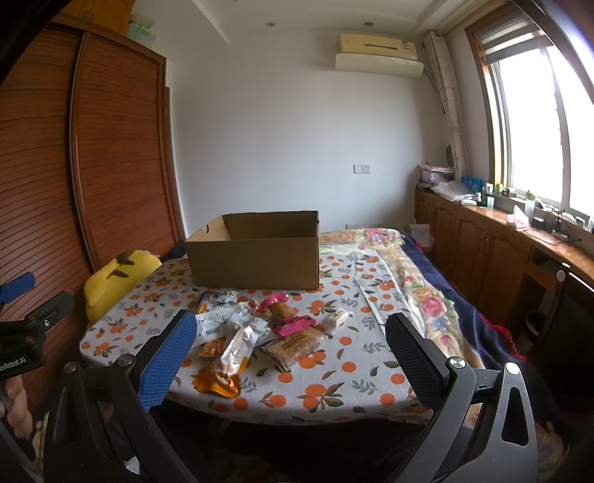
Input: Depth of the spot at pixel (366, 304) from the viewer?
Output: roughly 42.3 cm
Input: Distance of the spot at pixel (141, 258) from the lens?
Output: roughly 74.6 cm
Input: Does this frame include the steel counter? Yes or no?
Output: no
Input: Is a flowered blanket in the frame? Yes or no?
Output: yes
